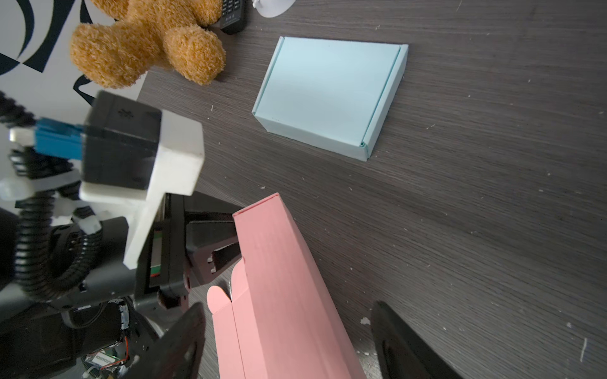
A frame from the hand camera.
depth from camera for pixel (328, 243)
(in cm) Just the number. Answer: 24.8
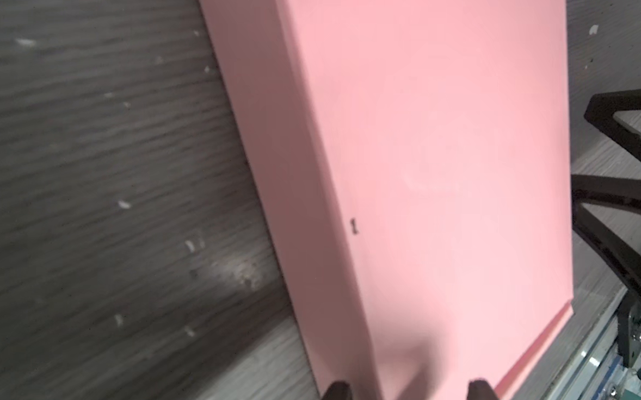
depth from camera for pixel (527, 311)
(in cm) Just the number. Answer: 11.8
